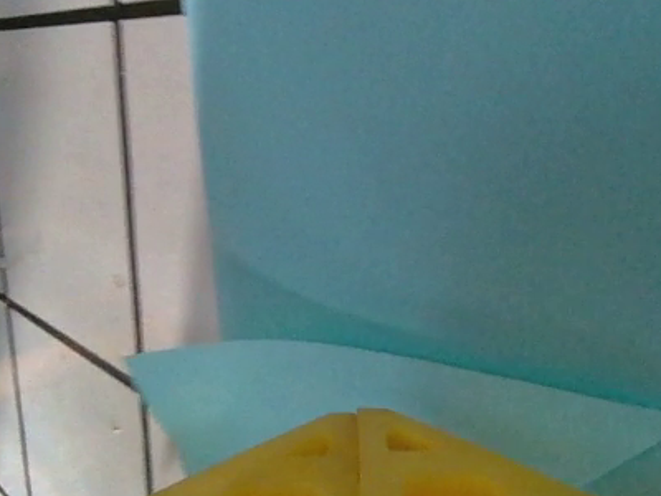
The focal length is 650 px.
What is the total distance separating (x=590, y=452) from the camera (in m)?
0.090

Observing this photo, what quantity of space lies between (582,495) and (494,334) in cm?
3.2

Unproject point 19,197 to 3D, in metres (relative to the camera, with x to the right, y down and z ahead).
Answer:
(-0.105, -0.017, 0.221)

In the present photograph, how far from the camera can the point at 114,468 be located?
207mm

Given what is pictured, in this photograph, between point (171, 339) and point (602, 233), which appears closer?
point (602, 233)

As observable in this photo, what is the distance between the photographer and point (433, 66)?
0.312 ft

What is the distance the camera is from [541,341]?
9.2cm

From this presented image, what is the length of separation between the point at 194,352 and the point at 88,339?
66mm

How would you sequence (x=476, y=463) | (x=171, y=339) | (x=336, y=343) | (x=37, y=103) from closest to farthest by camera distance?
(x=476, y=463)
(x=336, y=343)
(x=171, y=339)
(x=37, y=103)

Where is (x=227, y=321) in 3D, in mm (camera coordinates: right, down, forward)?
(-23, 16, 146)

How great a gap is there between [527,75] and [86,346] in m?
0.166

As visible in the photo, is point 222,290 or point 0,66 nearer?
point 222,290

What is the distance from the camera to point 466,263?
0.098m

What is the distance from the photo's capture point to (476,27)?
0.292 ft

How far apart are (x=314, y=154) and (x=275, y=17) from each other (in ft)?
0.086

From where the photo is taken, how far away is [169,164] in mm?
151

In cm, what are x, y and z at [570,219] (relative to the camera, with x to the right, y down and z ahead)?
(3.2, -0.4, 8.5)

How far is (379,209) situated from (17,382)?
209 mm

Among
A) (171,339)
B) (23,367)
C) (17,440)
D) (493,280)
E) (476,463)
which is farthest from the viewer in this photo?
(17,440)

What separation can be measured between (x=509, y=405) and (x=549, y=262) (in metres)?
0.024

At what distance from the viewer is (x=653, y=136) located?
0.248ft

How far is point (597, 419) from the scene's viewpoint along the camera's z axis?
0.289ft

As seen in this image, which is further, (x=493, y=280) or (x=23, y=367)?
(x=23, y=367)
